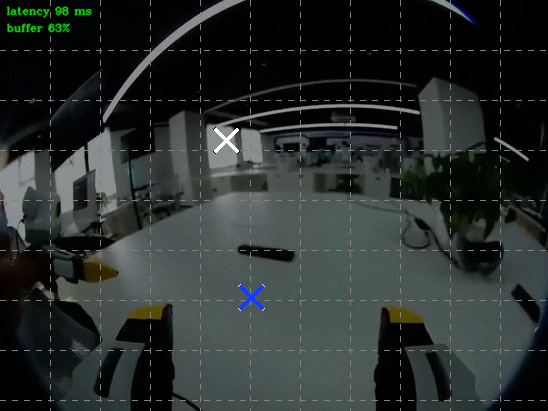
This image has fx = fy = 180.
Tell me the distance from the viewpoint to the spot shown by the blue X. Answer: 1.0 feet
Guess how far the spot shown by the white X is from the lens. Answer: 15.8 feet
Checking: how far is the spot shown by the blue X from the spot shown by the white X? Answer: 17.5 feet
